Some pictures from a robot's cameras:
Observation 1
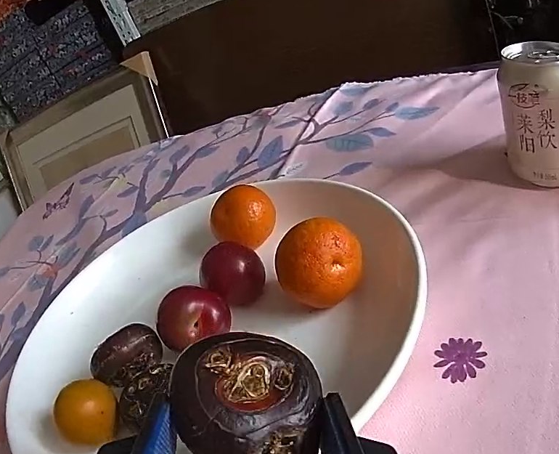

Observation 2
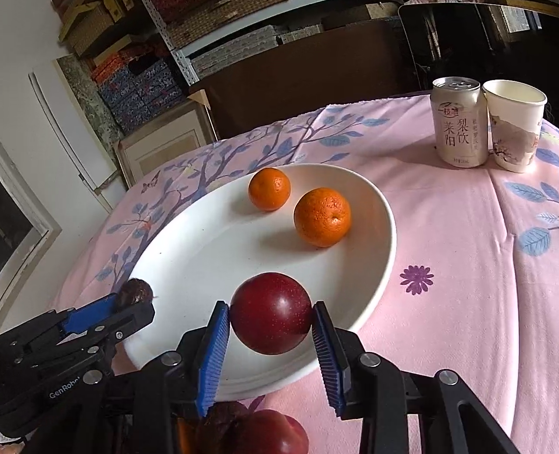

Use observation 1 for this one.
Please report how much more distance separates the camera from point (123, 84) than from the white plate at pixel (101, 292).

821 mm behind.

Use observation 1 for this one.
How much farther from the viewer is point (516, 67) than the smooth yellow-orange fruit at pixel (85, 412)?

Point (516, 67) sits 50 mm further back.

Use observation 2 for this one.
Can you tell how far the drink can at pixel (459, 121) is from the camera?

Somewhere near 207 mm.

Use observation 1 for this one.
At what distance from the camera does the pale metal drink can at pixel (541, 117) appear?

Approximately 242 mm.

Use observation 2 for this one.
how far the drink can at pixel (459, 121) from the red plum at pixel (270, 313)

Approximately 247 mm.

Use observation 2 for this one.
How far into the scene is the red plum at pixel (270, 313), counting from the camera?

I'd say 114 mm.

